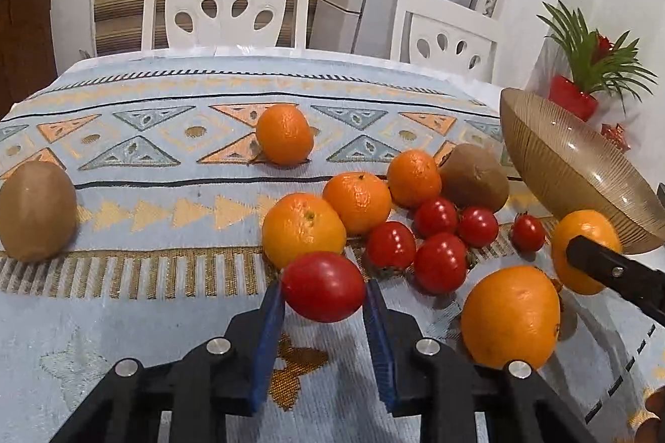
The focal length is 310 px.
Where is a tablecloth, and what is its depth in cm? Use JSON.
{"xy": [121, 323], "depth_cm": 11.9}
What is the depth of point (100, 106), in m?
0.25
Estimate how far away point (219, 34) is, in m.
0.56
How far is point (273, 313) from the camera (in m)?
0.10
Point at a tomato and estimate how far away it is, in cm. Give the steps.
Pixel: (323, 287)
Opposite edges: (282, 291), (365, 283)
Size in the image = √((365 − 282)² + (291 − 283)²) = 83 px
Real size ≈ 3.1 cm
Depth = focal length × real size ÷ size in the image = 310 × 3.1 ÷ 83 = 11.6 cm
